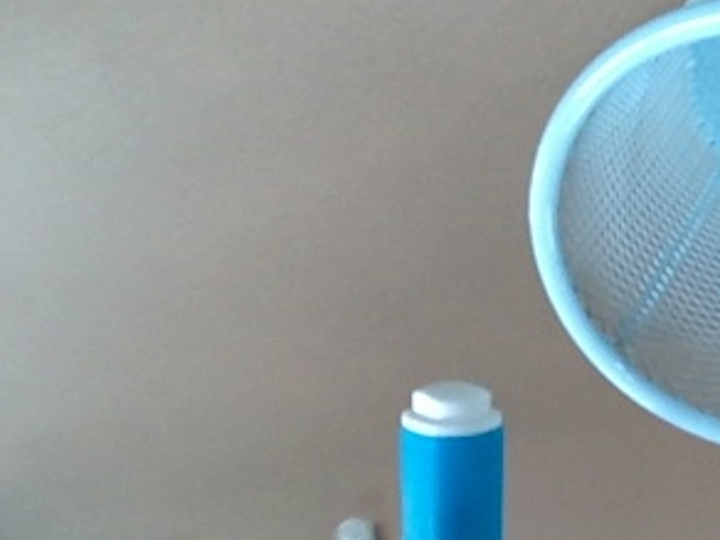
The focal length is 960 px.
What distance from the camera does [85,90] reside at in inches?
15.25

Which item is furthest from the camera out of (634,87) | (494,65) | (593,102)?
(494,65)

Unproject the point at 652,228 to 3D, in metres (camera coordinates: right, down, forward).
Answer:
(0.066, -0.010, 0.210)

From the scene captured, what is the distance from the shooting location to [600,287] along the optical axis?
19.2 centimetres

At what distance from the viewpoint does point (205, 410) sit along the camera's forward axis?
0.465 meters

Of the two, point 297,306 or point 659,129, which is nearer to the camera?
point 659,129

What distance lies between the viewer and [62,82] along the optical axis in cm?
39.2

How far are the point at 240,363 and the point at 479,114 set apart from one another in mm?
186

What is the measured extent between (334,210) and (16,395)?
294mm

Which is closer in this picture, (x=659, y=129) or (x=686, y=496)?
(x=659, y=129)

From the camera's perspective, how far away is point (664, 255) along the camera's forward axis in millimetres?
209

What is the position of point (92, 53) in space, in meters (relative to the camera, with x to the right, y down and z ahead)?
(-0.095, -0.078, 0.373)

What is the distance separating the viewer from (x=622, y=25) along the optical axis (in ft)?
0.820

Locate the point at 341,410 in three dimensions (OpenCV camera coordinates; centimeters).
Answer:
(-0.7, 6.0, 40.8)

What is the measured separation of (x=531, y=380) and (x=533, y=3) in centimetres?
13.7

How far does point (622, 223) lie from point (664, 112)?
1.48 inches

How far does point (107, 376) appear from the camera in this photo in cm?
49.6

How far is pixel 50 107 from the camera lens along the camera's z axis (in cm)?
40.5

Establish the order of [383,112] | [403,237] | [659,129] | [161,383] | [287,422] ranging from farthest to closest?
[161,383]
[287,422]
[403,237]
[383,112]
[659,129]

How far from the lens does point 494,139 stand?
293 millimetres

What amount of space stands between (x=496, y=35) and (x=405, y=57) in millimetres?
33

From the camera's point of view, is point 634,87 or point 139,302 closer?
point 634,87

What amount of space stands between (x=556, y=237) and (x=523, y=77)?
0.352 ft
